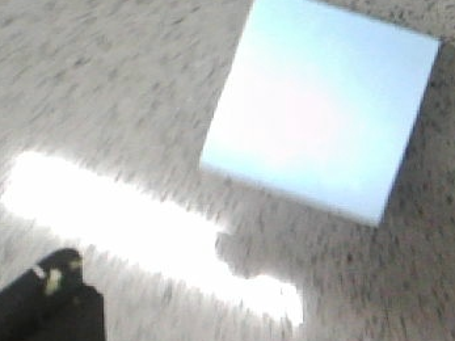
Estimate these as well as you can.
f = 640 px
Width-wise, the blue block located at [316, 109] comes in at 5.7 cm.
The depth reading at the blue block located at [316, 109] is 19.2 cm.
